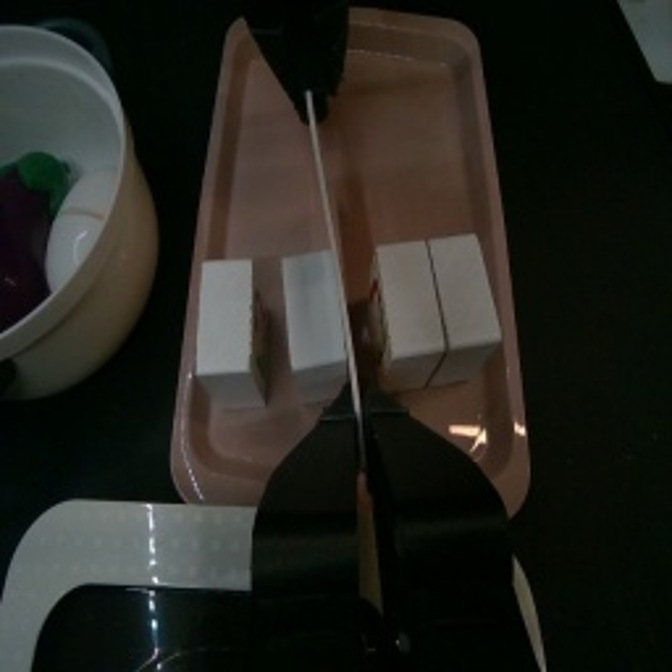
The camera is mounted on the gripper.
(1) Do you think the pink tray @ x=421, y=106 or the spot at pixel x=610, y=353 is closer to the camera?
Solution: the spot at pixel x=610, y=353
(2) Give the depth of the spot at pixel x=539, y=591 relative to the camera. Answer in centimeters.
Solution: 16.5 centimeters
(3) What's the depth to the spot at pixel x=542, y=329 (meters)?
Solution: 0.197 meters
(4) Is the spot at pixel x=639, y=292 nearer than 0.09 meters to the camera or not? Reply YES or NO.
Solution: NO
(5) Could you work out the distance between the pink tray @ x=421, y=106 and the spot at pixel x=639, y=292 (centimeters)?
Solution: 13.5 centimeters
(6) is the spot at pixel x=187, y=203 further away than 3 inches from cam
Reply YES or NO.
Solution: YES
